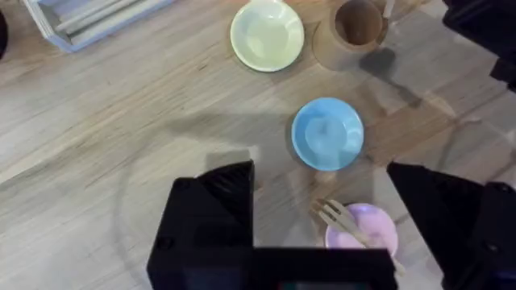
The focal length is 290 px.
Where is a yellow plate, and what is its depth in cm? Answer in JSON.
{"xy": [268, 35], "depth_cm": 32.7}
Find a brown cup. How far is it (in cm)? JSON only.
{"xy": [354, 29], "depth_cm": 30.2}
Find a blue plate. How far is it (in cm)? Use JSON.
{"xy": [326, 132], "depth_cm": 32.6}
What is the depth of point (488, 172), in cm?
34.0
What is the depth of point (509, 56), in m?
0.176
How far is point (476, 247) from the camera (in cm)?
9.9
